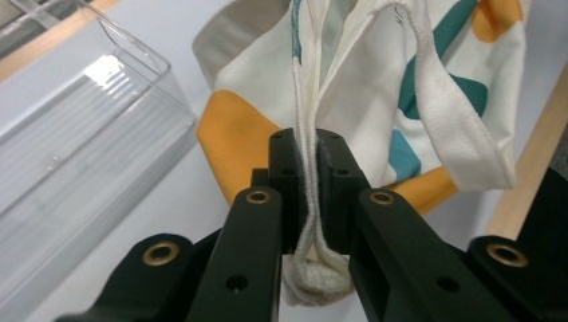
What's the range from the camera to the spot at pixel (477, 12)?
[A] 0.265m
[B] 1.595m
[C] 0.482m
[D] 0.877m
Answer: [A]
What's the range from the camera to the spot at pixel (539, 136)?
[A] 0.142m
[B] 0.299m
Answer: [B]
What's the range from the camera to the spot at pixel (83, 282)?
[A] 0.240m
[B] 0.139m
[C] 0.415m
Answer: [A]
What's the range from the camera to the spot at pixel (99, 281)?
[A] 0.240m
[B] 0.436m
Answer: [A]
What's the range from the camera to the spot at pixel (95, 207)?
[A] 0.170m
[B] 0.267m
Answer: [B]
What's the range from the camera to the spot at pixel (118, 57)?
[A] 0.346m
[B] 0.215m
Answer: [A]
